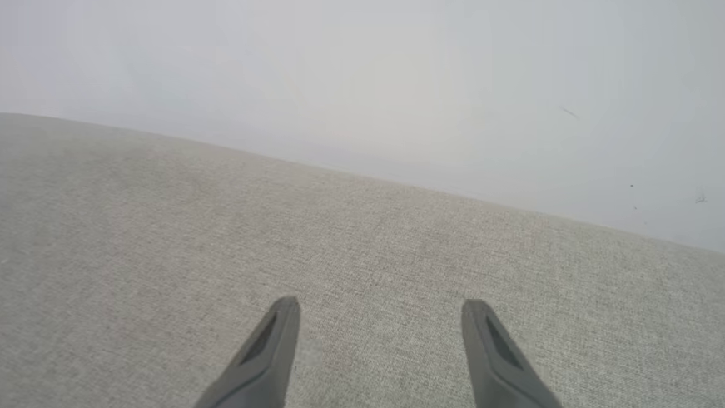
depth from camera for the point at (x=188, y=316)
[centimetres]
roughly 19.5 centimetres

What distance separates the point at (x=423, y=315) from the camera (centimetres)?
roughly 19.6 centimetres

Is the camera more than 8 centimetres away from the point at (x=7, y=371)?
yes

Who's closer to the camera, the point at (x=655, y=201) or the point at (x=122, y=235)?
the point at (x=122, y=235)

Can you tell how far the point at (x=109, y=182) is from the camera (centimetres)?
roughly 31.0 centimetres

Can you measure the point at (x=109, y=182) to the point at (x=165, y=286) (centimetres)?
roughly 14.0 centimetres

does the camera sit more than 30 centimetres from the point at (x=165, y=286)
no

